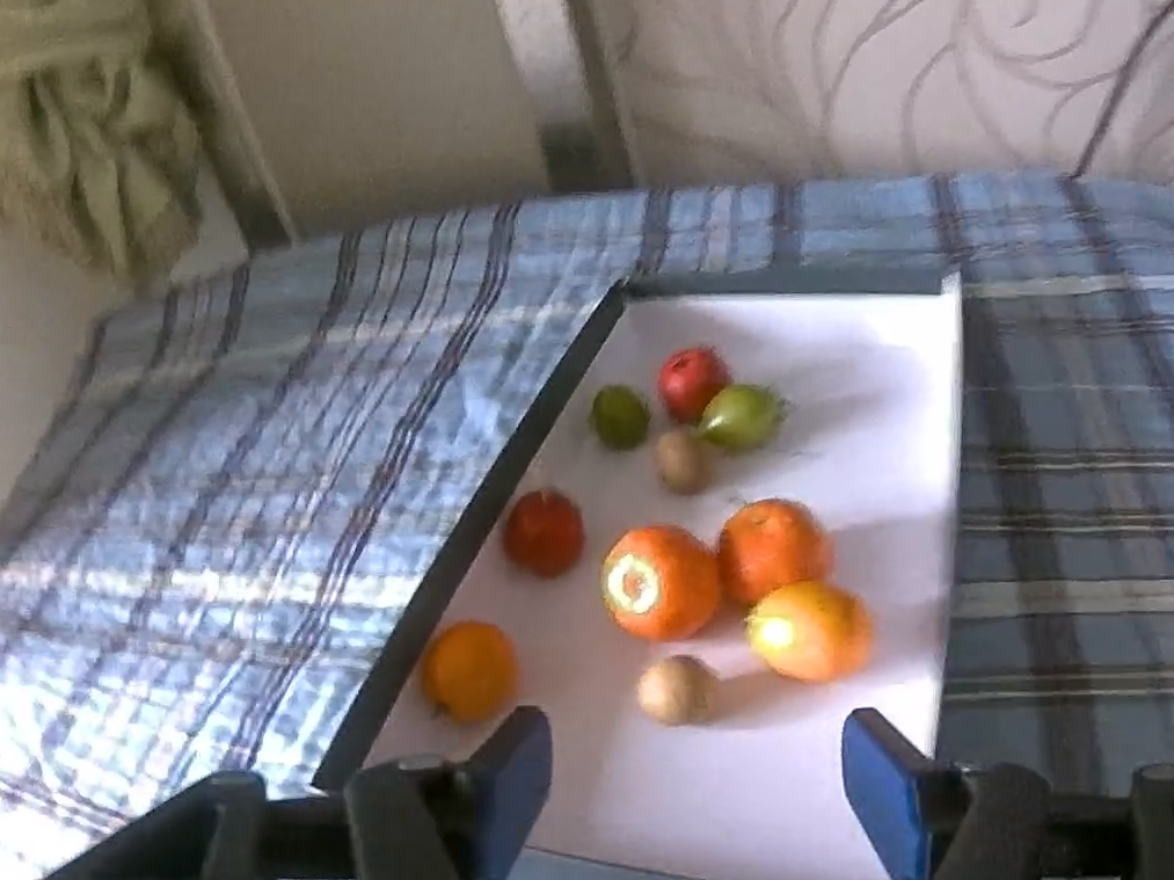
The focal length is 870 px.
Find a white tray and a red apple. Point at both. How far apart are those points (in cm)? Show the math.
White tray: pixel (737, 800), depth ~ 25.0 cm
Red apple: pixel (692, 377), depth ~ 37.3 cm
Difference in the image plane ~ 14.7 cm
Depth difference = 37.3 - 25.0 = 12.3 cm
Total distance = sqrt(difference in the image plane**2 + depth difference**2) = sqrt(14.7**2 + 12.3**2) = 19.2 cm
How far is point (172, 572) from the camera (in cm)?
40.1
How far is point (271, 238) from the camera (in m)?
0.73
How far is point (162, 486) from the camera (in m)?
0.46
